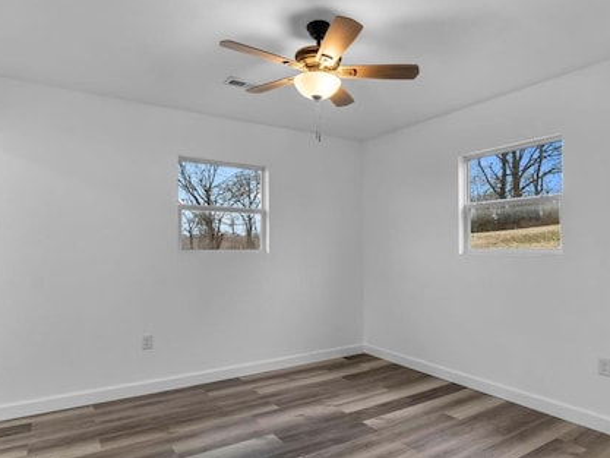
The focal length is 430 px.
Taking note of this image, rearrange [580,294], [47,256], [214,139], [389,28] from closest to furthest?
[389,28] → [580,294] → [47,256] → [214,139]

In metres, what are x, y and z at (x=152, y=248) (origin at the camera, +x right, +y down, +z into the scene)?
(-1.32, 0.17, 3.89)

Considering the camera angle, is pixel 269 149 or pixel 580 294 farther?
pixel 269 149

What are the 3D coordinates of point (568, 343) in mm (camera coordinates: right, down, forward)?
(1906, 827, 3011)

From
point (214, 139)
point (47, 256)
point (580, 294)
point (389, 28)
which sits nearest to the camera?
point (389, 28)

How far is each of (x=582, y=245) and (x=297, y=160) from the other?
2.82m

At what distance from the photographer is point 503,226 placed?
3.60 m

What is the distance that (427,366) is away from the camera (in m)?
4.17

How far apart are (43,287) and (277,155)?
238 centimetres

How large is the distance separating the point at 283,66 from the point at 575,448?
10.3ft

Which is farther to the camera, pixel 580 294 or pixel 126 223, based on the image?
pixel 126 223

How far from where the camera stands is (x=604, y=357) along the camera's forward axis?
2793 millimetres

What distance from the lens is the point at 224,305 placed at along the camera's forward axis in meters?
4.20

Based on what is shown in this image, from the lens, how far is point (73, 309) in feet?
11.7

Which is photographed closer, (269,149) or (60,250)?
(60,250)

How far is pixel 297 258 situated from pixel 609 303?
2824mm

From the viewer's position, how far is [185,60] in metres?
3.00

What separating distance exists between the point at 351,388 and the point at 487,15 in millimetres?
3033

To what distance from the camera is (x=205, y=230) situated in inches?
166

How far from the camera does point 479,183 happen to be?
3855 mm

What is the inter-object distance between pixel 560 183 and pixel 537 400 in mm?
1653

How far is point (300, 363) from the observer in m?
4.59

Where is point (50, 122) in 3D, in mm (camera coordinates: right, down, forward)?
(-1977, -829, 3530)
